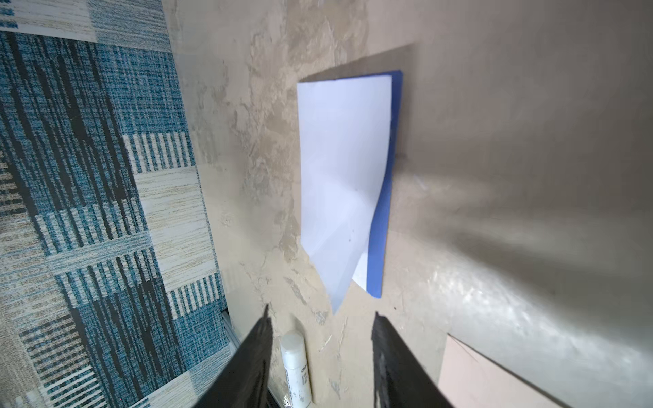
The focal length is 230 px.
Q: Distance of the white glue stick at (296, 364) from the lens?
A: 0.241 m
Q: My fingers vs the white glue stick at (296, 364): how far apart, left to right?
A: 0.026 m to the left
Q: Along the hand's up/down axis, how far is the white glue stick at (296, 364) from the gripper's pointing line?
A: 0.164 m down
